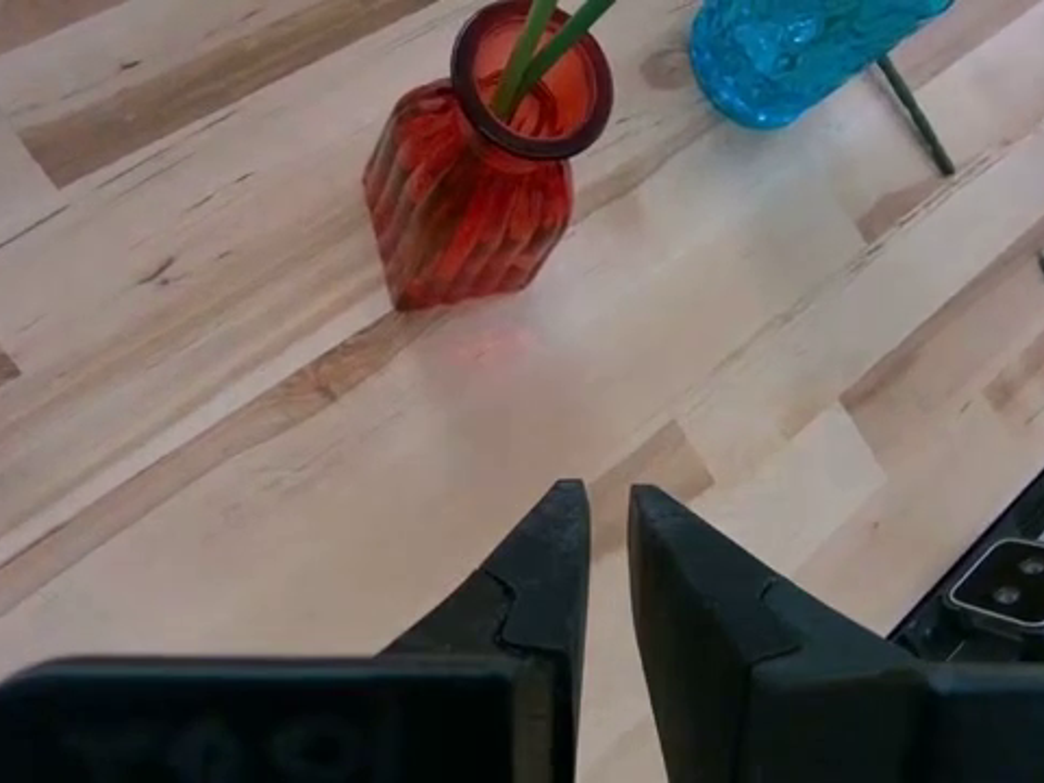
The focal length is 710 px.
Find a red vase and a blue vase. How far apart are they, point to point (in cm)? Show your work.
Red vase: at (466, 177), depth ≈ 17.5 cm
Blue vase: at (779, 51), depth ≈ 25.8 cm
Difference in the image plane ≈ 12.8 cm
Depth difference = 25.8 − 17.5 = 8.3 cm
Straight-line distance = √(difference in the image plane² + depth difference²) = √(12.8² + 8.3²) = 15.3 cm
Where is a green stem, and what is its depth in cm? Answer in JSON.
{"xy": [499, 96], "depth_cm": 16.2}
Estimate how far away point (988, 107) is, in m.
0.346
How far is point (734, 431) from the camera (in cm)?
28.8
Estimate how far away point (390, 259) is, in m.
0.238
